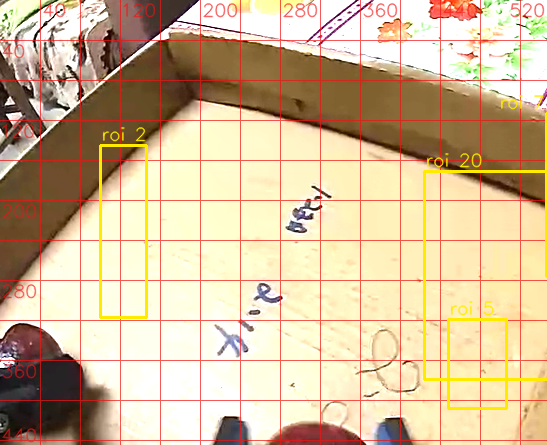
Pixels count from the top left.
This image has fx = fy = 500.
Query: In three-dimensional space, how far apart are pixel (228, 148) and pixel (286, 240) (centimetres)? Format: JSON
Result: {"result_cm": 6.0}
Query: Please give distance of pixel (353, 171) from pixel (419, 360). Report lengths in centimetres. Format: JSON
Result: {"result_cm": 8.0}
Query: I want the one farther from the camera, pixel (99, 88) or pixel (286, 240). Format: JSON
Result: {"result": "pixel (99, 88)"}
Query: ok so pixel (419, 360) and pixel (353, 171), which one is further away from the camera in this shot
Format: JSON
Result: {"result": "pixel (353, 171)"}
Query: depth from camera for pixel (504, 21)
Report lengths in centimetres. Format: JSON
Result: {"result_cm": 23.5}
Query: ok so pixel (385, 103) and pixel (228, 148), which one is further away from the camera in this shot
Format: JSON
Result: {"result": "pixel (228, 148)"}
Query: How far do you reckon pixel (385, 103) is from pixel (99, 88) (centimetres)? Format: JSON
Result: {"result_cm": 12.2}
